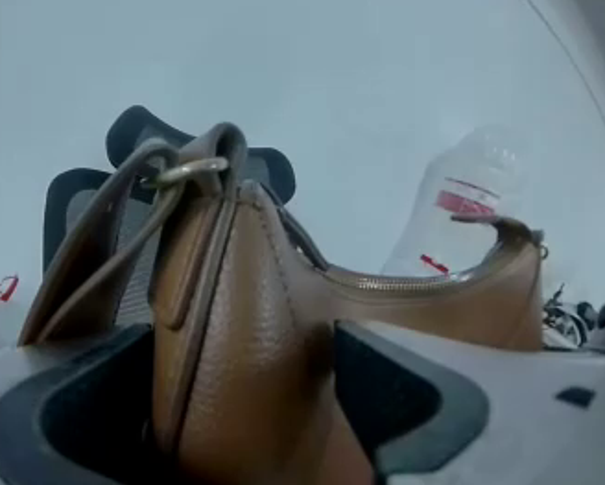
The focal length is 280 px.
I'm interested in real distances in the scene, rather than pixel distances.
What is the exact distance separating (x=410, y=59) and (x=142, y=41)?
0.786 meters

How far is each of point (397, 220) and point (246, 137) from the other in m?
0.588

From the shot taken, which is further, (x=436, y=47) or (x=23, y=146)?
(x=436, y=47)

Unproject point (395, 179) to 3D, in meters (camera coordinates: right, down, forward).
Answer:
(0.308, -0.196, 0.898)

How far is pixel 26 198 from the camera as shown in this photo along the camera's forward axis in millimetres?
518

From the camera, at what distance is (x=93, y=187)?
424mm

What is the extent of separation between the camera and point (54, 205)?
367 mm

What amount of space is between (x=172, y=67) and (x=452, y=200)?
2.912 feet

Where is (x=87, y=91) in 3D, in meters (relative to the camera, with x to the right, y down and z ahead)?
(-0.518, -0.357, 0.480)

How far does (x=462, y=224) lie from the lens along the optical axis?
2.699 feet

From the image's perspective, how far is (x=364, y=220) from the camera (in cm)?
91.7

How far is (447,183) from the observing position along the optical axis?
0.858 metres

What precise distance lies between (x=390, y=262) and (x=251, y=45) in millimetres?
827

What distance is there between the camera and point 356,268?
987 mm

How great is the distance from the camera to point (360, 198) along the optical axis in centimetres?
87.7

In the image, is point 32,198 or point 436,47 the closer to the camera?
point 32,198

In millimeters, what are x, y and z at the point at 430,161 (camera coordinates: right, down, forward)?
(449, -262, 920)

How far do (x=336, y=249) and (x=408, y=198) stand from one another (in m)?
0.305

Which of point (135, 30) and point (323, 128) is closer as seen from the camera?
point (135, 30)

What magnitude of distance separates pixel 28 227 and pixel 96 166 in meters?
0.290

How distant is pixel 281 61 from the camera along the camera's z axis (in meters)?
0.626
